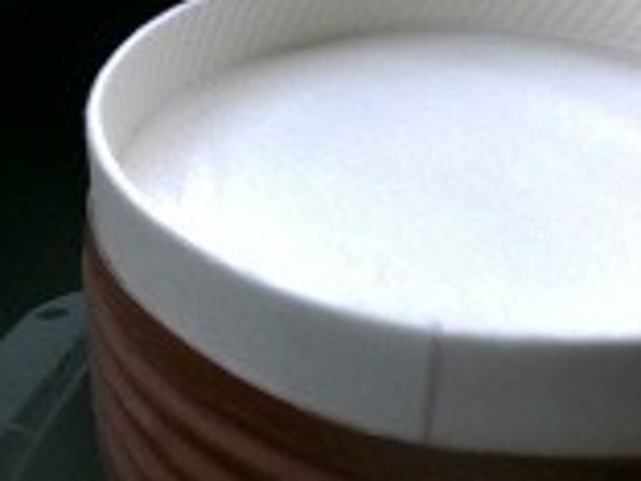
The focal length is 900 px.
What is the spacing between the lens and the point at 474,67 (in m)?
0.093

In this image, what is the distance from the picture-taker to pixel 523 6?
0.328 feet

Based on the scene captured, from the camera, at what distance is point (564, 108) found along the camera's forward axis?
0.285ft

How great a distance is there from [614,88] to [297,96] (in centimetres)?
3.2

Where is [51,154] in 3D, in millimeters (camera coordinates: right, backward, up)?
(-373, -1273, 119)

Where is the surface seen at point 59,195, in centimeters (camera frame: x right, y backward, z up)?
(-36.5, -128.4, 6.2)

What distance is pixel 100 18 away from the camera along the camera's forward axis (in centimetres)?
127.1

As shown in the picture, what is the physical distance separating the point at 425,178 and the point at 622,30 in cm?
3.3

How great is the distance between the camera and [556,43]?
0.324 feet

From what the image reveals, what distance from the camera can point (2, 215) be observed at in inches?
49.57

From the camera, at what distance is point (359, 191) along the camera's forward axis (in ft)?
0.250

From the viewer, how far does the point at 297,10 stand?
94mm

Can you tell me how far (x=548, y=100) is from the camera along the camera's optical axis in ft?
0.288

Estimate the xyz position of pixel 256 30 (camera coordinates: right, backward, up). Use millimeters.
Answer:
(-6, -91, 21)
